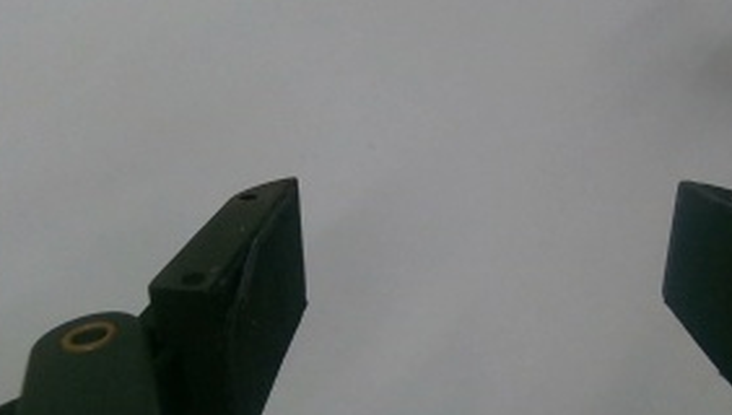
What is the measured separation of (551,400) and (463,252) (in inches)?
2.54

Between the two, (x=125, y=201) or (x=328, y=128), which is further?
(x=328, y=128)

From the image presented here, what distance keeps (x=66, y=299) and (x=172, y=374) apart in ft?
0.487

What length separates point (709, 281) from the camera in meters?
0.086

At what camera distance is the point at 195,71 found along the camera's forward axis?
25.6cm

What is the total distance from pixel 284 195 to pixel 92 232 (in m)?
0.144

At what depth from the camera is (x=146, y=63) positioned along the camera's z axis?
0.837 feet

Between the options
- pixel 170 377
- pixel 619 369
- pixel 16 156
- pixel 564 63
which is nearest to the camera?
pixel 170 377

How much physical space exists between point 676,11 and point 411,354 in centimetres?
27.4

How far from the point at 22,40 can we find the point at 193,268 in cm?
23.2

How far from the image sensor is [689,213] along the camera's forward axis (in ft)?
0.300

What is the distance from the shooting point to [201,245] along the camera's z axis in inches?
3.18

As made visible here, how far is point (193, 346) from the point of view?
0.072m

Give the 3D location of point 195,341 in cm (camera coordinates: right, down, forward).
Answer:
(-2.1, 1.7, 7.2)

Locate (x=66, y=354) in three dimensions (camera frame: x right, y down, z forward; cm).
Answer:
(-3.5, 1.7, 6.9)

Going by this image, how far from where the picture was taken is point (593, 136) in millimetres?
264

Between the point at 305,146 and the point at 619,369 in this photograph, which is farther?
the point at 305,146

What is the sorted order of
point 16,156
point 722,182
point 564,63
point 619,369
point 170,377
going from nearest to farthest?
point 170,377 < point 619,369 < point 16,156 < point 722,182 < point 564,63

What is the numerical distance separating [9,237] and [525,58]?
0.783ft

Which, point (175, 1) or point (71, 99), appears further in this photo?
point (175, 1)

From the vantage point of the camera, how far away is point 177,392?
0.073 m

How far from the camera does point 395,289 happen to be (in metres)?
0.212

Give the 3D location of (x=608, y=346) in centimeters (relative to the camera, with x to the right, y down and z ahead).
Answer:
(9.4, 5.4, 20.8)
